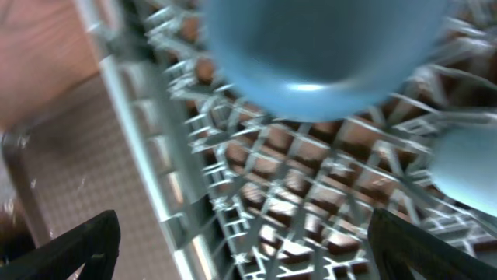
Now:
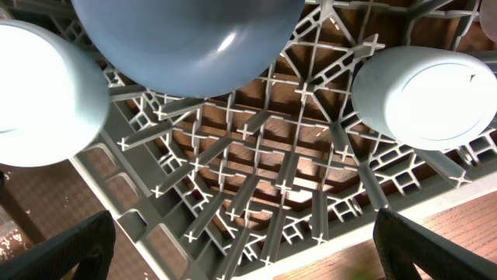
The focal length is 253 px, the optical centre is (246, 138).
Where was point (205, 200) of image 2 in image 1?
[241, 220]
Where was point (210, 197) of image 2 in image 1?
[248, 218]
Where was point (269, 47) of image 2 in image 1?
[385, 91]
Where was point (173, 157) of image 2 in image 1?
[221, 168]
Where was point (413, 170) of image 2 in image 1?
[468, 242]
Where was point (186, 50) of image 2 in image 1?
[311, 74]
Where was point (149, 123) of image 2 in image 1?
[208, 128]
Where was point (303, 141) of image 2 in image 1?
[361, 185]
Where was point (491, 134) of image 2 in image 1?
out of view
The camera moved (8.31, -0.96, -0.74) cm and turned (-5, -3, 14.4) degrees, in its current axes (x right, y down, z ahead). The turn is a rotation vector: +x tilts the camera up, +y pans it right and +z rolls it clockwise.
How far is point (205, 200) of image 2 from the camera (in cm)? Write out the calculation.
Match in image 1: (241, 220)
Lens distortion: small
With the camera's turn undone = (241, 220) rotated by (5, 3, -14.4) degrees = (271, 194)
Parallax in x = 271 - 205 = 66 px
Pixels from centre = 271 - 246 = 25 px
Depth = (focal length · move right - pixels from centre · move ahead) / parallax = (253 · 8.31 - 25 · (-0.74)) / 66 = (2102.43 - (-18.5)) / 66 = 2120.93 / 66 = 32.1 cm
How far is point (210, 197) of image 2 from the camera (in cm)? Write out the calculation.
Match in image 1: (248, 218)
Lens distortion: small
With the camera's turn undone = (248, 218) rotated by (5, 3, -14.4) degrees = (278, 190)
Parallax in x = 278 - 210 = 68 px
Pixels from centre = 278 - 246 = 32 px
Depth = (focal length · move right - pixels from centre · move ahead) / parallax = (253 · 8.31 - 32 · (-0.74)) / 68 = (2102.43 - (-23.68)) / 68 = 2126.11 / 68 = 31.3 cm
